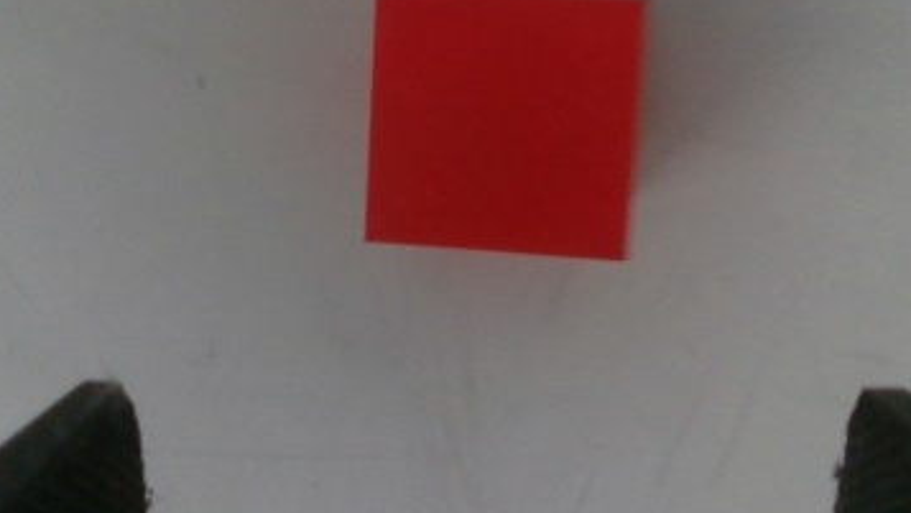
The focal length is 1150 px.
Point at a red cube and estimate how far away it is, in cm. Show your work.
Pixel: (509, 67)
Endpoints: (372, 114), (637, 128)
Size in pixels = √((637 − 372)² + (128 − 114)²) = 265 px
Real size ≈ 4.9 cm
Distance = focal length × real size ÷ size in pixels = 1150 × 4.9 ÷ 265 = 21.3 cm
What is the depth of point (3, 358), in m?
0.276
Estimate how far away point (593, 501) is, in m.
0.271
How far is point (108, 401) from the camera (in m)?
0.109
